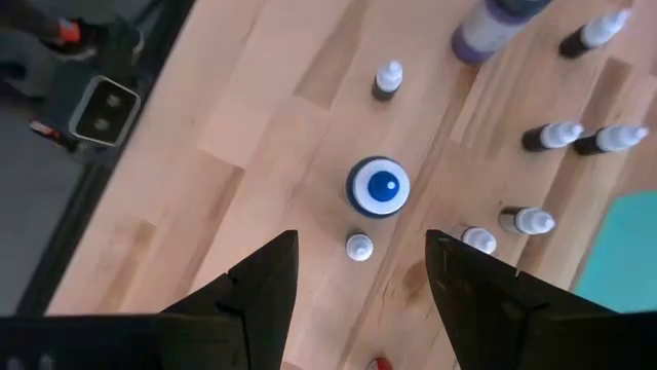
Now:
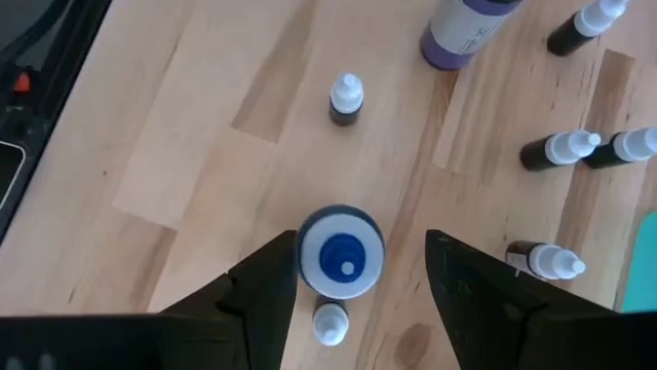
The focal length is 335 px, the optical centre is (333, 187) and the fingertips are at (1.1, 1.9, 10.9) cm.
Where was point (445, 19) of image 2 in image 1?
[473, 22]
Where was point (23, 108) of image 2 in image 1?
[137, 65]
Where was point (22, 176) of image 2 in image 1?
[132, 118]
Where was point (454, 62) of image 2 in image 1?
[478, 58]
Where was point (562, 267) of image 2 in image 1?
[538, 223]
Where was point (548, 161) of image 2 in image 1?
[541, 145]
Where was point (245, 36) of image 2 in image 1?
[309, 22]
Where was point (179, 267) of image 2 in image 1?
[243, 201]
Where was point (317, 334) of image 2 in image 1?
[351, 250]
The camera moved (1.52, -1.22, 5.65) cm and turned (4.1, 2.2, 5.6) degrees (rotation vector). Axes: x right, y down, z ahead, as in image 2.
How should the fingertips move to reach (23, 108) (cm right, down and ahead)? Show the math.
Same point in image 1: (137, 65)
Lens distortion: small
Corrected for the turn = (137, 65) rotated by (-4.1, -2.2, -5.6) degrees = (114, 109)
Parallax in x = 114 - 23 = 91 px
Pixels from centre = 114 - 333 = -219 px
Depth = (focal length * move right - pixels from centre * move ahead) / parallax = (335 * 1.52 - (-219) * 5.65) / 91 = (509.2 - (-1237.35)) / 91 = 1746.55 / 91 = 19.2 cm
Right of the camera ~ -18.0 cm
Down from the camera ~ -4.6 cm
Offset = (right, down, depth) - fingertips = (-18.0, -4.6, 19.2) - (1.1, 1.9, 10.9) = (-19.1, -6.5, 8.3) cm
Between the fingers? no
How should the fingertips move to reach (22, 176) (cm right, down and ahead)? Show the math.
Same point in image 1: (132, 118)
Lens distortion: small
Corrected for the turn = (132, 118) rotated by (-4.1, -2.2, -5.6) degrees = (112, 162)
Parallax in x = 112 - 22 = 90 px
Pixels from centre = 112 - 333 = -221 px
Depth = (focal length * move right - pixels from centre * move ahead) / parallax = (335 * 1.52 - (-221) * 5.65) / 90 = (509.2 - (-1248.65)) / 90 = 1757.85 / 90 = 19.5 cm
Right of the camera ~ -18.4 cm
Down from the camera ~ -0.7 cm
Offset = (right, down, depth) - fingertips = (-18.4, -0.7, 19.5) - (1.1, 1.9, 10.9) = (-19.5, -2.6, 8.6) cm
Between the fingers? no
